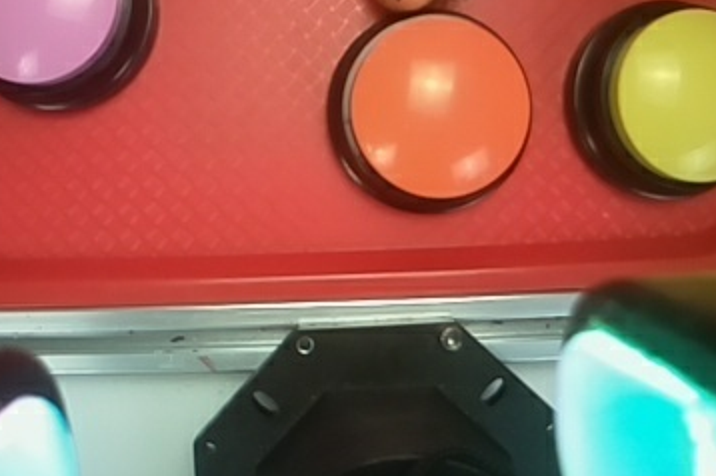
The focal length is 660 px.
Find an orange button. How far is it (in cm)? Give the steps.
Position in the image: (435, 107)
Opposite edges: (425, 17), (455, 197)
Size in pixels = sqrt((455 - 425)**2 + (197 - 17)**2) = 182 px
True size ~ 7.2 cm
Depth = focal length * true size / size in pixels = 660 * 7.2 / 182 = 26.1 cm
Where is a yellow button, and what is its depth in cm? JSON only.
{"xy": [695, 93], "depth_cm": 25.6}
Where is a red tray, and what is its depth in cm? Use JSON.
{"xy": [253, 203], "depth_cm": 28.6}
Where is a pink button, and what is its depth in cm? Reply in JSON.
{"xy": [43, 1], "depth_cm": 25.1}
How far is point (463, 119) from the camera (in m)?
0.258
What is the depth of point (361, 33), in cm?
28.9
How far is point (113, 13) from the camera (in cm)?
25.6
